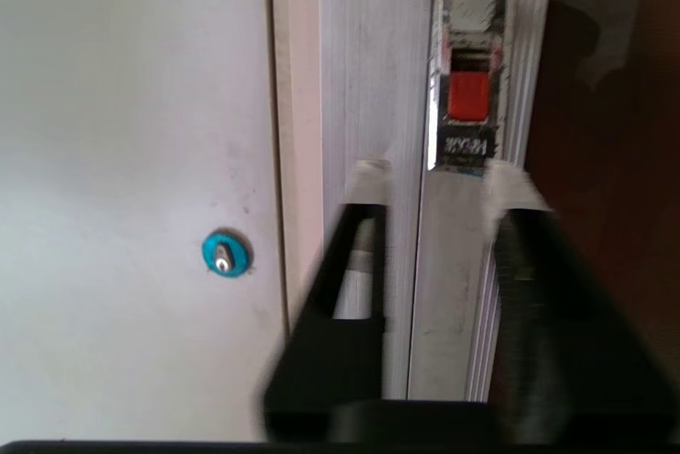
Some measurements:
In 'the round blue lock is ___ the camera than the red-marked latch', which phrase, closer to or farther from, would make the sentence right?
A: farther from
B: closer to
A
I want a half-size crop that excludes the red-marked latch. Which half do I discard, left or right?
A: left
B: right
B
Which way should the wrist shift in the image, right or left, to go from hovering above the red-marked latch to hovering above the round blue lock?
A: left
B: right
A
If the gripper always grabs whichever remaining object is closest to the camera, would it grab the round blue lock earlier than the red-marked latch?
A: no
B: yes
A
